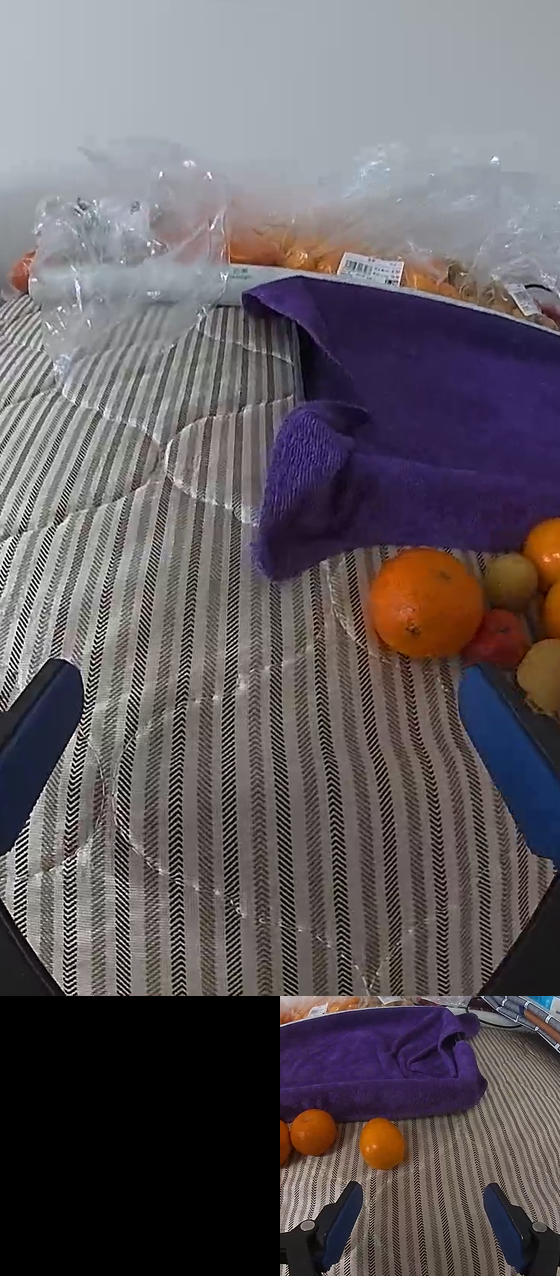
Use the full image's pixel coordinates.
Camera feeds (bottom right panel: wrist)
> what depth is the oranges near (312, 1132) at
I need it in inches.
5.5 inches
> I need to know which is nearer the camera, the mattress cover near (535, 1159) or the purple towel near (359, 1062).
the mattress cover
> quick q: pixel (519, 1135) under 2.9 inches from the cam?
no
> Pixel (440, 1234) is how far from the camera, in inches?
4.7 inches
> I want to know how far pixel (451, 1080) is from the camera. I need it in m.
0.155 metres
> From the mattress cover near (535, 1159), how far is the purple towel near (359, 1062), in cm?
21.5 centimetres
